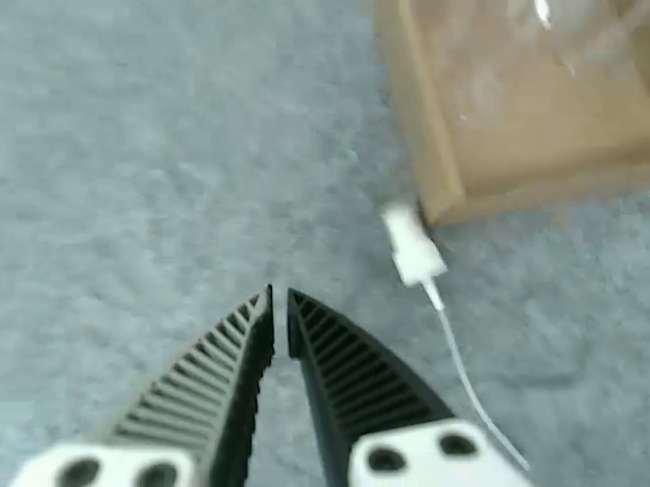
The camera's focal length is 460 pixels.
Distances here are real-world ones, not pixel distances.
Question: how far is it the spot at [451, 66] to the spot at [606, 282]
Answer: approximately 14.7 cm

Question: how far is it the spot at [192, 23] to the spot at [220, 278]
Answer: approximately 15.2 cm

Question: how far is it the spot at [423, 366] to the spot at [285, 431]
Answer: approximately 7.5 cm

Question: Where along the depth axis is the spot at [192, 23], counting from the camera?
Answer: approximately 27.0 cm

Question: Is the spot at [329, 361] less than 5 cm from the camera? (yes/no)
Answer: no

